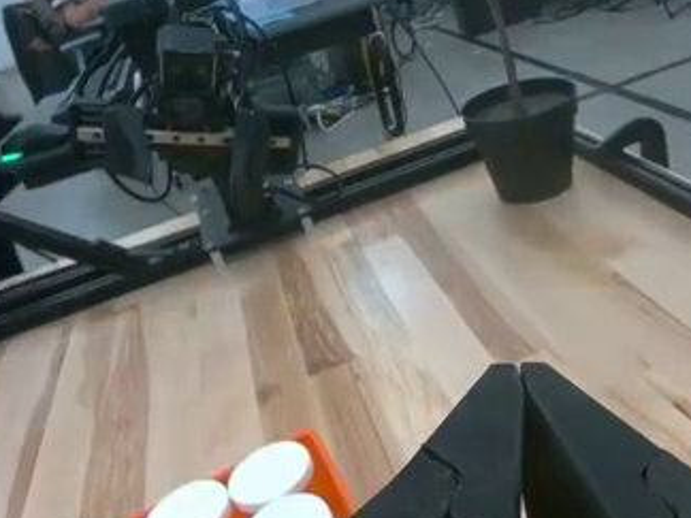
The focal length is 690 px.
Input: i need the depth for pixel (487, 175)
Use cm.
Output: 77.7 centimetres
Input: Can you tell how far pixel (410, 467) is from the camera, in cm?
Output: 7.0 centimetres
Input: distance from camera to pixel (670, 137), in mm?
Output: 2627 millimetres
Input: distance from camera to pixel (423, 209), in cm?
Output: 75.0 centimetres
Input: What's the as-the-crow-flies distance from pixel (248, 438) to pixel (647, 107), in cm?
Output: 291.8 centimetres
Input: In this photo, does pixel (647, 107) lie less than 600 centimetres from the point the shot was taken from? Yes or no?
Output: Yes
